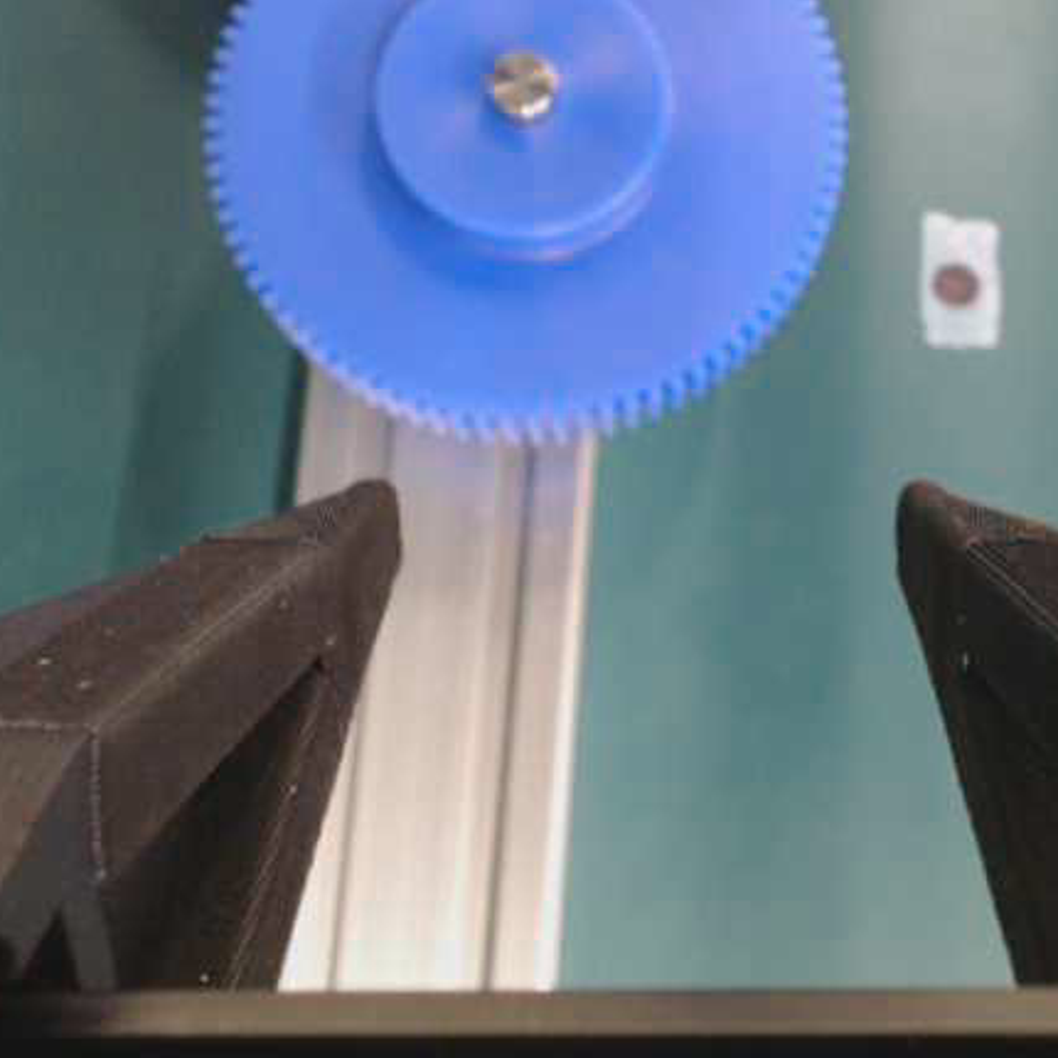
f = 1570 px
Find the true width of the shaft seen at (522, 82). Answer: Probably around 1.2cm.
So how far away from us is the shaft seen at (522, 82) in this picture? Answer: Maybe 28.7cm.
